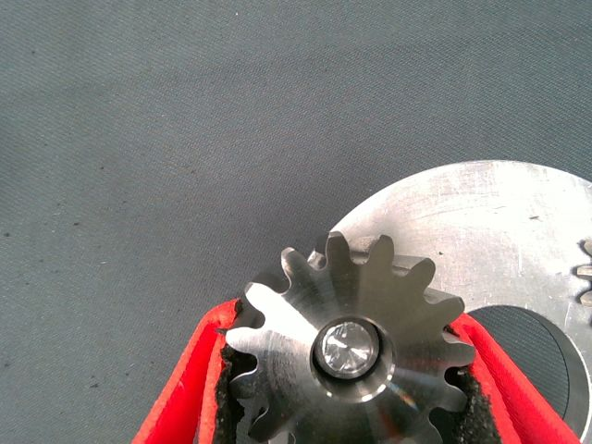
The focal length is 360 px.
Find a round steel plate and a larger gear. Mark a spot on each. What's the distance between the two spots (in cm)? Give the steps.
Round steel plate: at (481, 240), depth ~ 10.9 cm
Larger gear: at (356, 337), depth ~ 7.1 cm
Gap across the image ~ 4.7 cm
Depth gap = 10.9 - 7.1 = 3.8 cm
Distance = sqrt(gap across the image**2 + depth gap**2) = sqrt(4.7**2 + 3.8**2) = 6.0 cm
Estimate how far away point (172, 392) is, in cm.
6.6
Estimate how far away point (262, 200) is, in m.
0.115
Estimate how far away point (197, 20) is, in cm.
11.7
